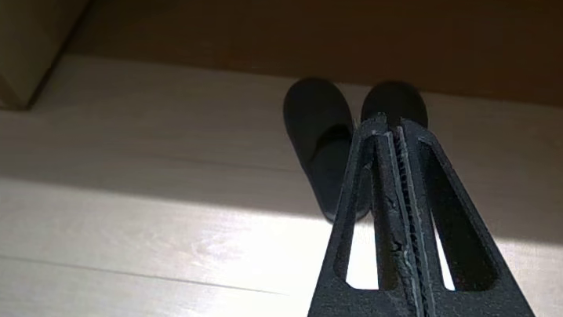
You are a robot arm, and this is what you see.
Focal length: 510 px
Which object has the greater depth, the spot at (327,174) or the spot at (418,8)? Use a full sentence. Of the pair the spot at (327,174) and the spot at (418,8), the one farther out is the spot at (418,8).
Which one's further back, the spot at (511,198) or the spot at (59,141)? Use a full sentence. From the camera's viewpoint, the farther of the spot at (511,198) and the spot at (59,141) is the spot at (59,141).
What is the distance between the camera and the spot at (176,103)? Use a full sentence. The spot at (176,103) appears at a camera distance of 911 mm.
Depth to the spot at (429,49), please. Use a full sentence. From where the picture was taken, the spot at (429,49) is about 919 mm away.
Estimate the distance that separates the spot at (330,27) and the spot at (418,8). Use a full sentence. The spot at (330,27) and the spot at (418,8) are 182 mm apart.
Give me the depth of the spot at (330,27). Use a full sentence. The distance between the lens and the spot at (330,27) is 969 mm.
